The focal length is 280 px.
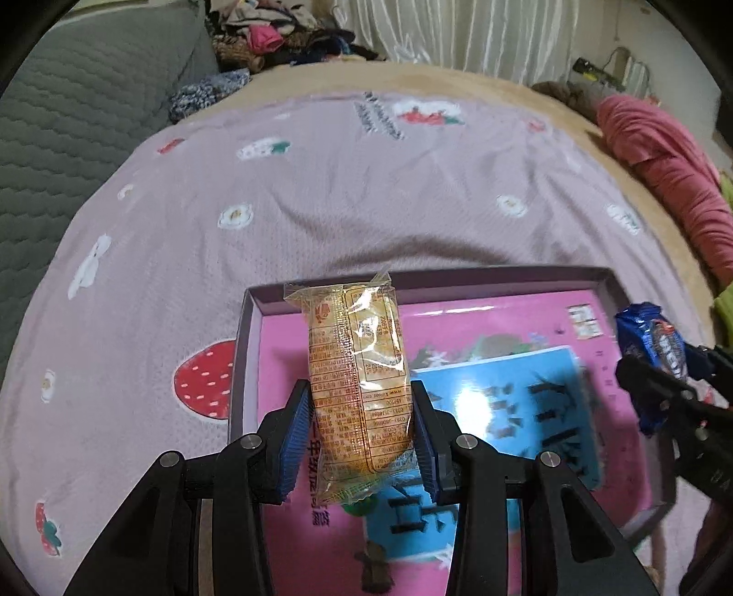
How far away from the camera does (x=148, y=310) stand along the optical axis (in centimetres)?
19.0

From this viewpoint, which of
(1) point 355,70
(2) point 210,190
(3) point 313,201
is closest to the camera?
(3) point 313,201

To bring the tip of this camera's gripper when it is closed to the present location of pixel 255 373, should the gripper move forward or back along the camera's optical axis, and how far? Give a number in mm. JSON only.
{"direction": "forward", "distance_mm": 32}

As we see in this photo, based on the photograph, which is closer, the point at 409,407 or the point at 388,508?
the point at 409,407

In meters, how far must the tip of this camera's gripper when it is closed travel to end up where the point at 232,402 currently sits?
0.069

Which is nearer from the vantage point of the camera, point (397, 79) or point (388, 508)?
point (388, 508)

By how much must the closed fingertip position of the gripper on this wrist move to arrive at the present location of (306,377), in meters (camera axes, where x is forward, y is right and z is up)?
(0.037, -0.034, -0.004)

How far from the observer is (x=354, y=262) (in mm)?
208

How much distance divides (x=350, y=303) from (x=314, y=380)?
0.116ft

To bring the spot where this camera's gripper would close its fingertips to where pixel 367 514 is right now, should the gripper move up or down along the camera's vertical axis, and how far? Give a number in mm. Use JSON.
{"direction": "down", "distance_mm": 75}

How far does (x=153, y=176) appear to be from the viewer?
0.300m

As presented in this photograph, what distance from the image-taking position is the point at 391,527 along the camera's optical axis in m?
0.123

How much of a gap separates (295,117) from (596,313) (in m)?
0.494

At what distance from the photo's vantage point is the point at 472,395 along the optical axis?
161 millimetres

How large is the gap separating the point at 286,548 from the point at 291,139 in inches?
16.79

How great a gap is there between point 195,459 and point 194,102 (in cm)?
96.9

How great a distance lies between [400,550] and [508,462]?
10.1 centimetres

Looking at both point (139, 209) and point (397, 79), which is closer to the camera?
point (139, 209)

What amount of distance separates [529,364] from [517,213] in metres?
0.158

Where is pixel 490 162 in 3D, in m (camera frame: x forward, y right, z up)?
(0.294, 0.162, 0.191)

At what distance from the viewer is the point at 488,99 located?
21.27 inches

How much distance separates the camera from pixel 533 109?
562 millimetres

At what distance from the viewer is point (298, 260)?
0.691ft

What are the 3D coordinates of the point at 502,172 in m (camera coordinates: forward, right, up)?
(0.281, 0.170, 0.171)

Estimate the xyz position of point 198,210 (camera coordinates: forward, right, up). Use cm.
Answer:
(24.7, -17.2, 10.9)

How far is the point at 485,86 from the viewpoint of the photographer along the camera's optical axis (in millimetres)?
670

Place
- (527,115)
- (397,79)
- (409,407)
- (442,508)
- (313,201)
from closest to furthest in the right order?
(409,407), (442,508), (313,201), (527,115), (397,79)
